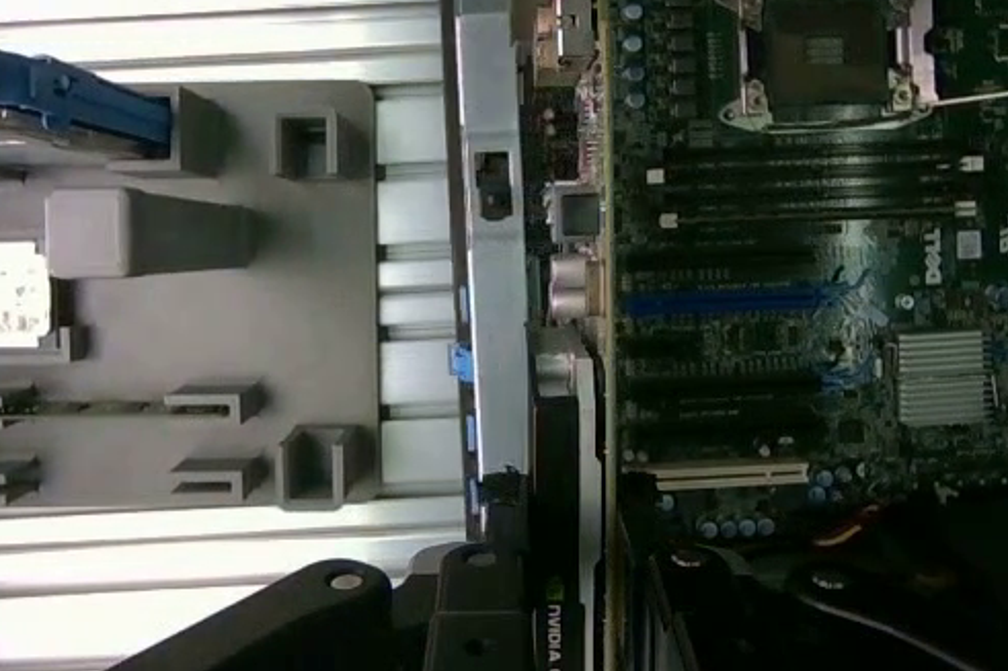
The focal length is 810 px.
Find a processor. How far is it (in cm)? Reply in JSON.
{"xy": [5, 294], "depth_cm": 37.9}
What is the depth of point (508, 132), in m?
0.233
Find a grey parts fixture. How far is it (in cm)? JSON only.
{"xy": [144, 308], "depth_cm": 39.7}
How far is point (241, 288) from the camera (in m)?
0.398
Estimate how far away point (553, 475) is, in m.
0.141
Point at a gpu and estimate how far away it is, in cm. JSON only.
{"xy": [571, 540], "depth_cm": 14.0}
